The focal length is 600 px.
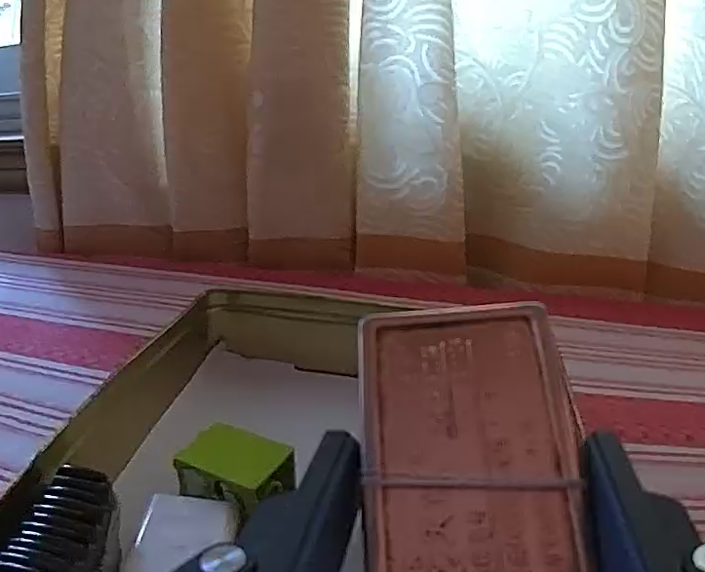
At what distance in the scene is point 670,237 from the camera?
47.0 centimetres

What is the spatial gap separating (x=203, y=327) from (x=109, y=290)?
18.0 cm

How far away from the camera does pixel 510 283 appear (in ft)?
1.67

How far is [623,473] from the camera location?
0.09 meters

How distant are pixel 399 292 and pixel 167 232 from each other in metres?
0.22

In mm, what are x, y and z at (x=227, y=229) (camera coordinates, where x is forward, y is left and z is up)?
(515, 110, 49)

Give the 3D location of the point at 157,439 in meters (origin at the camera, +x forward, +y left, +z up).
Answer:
(0.274, 0.097, -0.073)

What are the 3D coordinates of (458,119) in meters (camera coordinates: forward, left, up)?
(0.480, -0.086, 0.140)

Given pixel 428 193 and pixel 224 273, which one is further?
pixel 224 273

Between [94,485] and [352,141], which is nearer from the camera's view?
[94,485]

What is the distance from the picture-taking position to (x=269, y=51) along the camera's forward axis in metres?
0.44

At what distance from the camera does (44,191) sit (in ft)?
1.73

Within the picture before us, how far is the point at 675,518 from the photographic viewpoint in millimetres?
79

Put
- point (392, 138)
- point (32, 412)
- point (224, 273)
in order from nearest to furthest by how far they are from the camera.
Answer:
point (32, 412)
point (392, 138)
point (224, 273)

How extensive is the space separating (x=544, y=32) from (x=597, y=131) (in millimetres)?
91

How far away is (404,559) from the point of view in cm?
9.7

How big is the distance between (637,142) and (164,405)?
0.39 metres

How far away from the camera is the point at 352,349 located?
1.115 ft

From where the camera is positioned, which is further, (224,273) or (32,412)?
(224,273)

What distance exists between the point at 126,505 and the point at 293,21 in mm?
356

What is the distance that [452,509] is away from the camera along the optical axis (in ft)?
0.33

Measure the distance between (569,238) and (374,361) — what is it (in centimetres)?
39.9

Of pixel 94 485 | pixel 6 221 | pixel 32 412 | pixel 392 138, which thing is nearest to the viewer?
pixel 94 485
